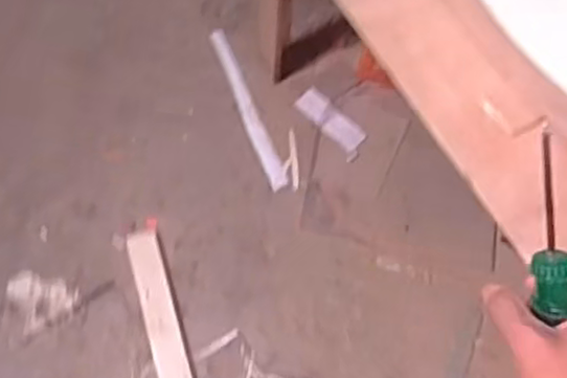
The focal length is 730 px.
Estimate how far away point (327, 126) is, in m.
1.675
